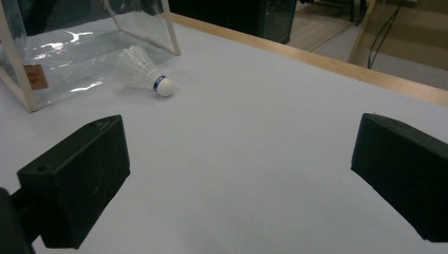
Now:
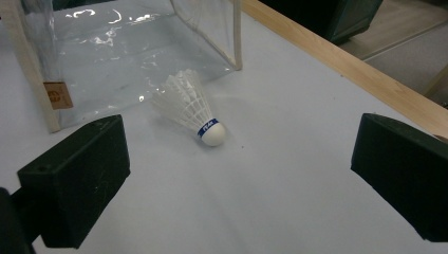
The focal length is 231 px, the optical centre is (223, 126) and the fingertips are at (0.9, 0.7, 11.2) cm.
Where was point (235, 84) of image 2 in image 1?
[177, 63]
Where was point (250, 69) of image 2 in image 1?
[187, 53]
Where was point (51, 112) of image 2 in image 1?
[30, 93]
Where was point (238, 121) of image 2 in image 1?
[183, 81]
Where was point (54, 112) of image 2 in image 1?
[33, 93]
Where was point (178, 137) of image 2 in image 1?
[138, 97]
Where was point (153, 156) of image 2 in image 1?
[121, 109]
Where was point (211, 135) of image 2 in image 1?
[163, 85]
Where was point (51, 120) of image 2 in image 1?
[30, 100]
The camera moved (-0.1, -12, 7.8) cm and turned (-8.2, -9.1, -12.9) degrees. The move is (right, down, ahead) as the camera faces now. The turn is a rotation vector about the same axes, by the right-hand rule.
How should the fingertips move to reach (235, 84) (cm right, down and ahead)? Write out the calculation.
Match in image 1: (177, 63)
Lens distortion: small
Without the rotation = (177, 63) rotated by (8.2, 9.1, 12.9) degrees = (232, 22)
Shift in y = 22 − 84 = -62 px
Pixels from centre = 22 − 126 = -104 px
Depth = (focal length × move down − pixels from centre × move ahead) ÷ shift = (231 × (-12) − (-104) × 7.8) ÷ (-62) = (-2772 − (-811.2)) ÷ (-62) = -1960.8 ÷ (-62) = 31.6 cm
Right of the camera = (x − centre x) × depth ÷ focal length = (235 − 223) × 31.6 ÷ 231 = 1.6 cm
Down from the camera = (y − centre y) × depth ÷ focal length = (84 − 126) × 31.6 ÷ 231 = -5.7 cm
From the fingertips = (right, down, depth) − fingertips = (1.6, -5.7, 31.6) − (0.9, 0.7, 11.2) = (0.7, -6.4, 20.4) cm
If I closed now, would that point be between the fingertips? no
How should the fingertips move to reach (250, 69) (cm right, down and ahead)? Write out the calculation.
Match in image 1: (187, 53)
Lens distortion: small
Without the rotation = (187, 53) rotated by (8.2, 9.1, 12.9) degrees = (245, 13)
Shift in y = 13 − 69 = -56 px
Pixels from centre = 13 − 126 = -113 px
Depth = (focal length × move down − pixels from centre × move ahead) ÷ shift = (231 × (-12) − (-113) × 7.8) ÷ (-56) = (-2772 − (-881.4)) ÷ (-56) = -1890.6 ÷ (-56) = 33.8 cm
Right of the camera = (x − centre x) × depth ÷ focal length = (250 − 223) × 33.8 ÷ 231 = 4.0 cm
Down from the camera = (y − centre y) × depth ÷ focal length = (69 − 126) × 33.8 ÷ 231 = -8.3 cm
From the fingertips = (right, down, depth) − fingertips = (4.0, -8.3, 33.8) − (0.9, 0.7, 11.2) = (3.1, -9.0, 22.6) cm
If I closed now, would that point be between the fingertips? no
